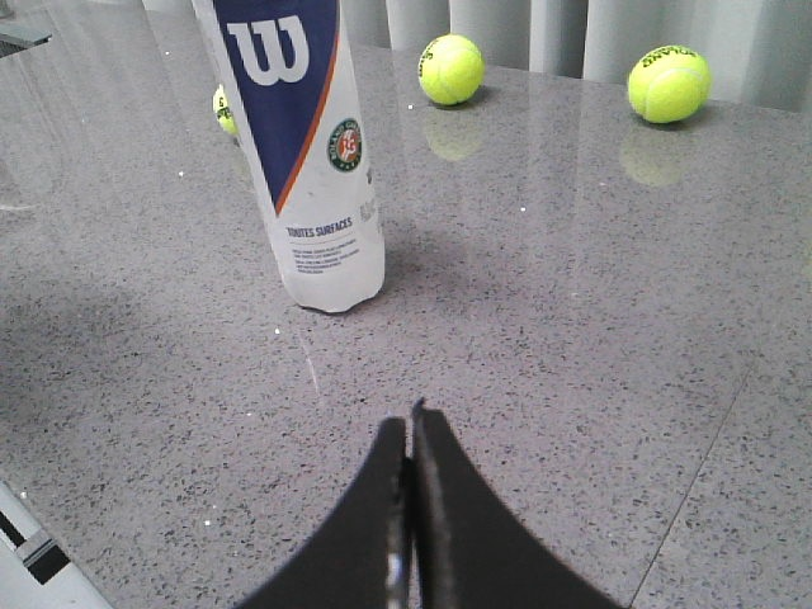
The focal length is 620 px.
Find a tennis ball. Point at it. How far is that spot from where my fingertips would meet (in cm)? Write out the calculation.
Where the fingertips would meet: pixel (414, 460), depth ~ 11.7 cm
Tennis ball: pixel (669, 81), depth ~ 49.9 cm
Forward = object depth - fingertip depth = 49.9 - 11.7 = 38.2 cm
Right of the fingertips ~ 20.5 cm
Down from the fingertips ~ -19.9 cm
Total distance = sqrt(forward**2 + right**2 + down**2) = sqrt(38.2**2 + 20.5**2 + (-19.9)**2) = 47.7 cm
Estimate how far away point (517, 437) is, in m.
0.30
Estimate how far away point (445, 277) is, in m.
0.41
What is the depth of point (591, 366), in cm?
33.5
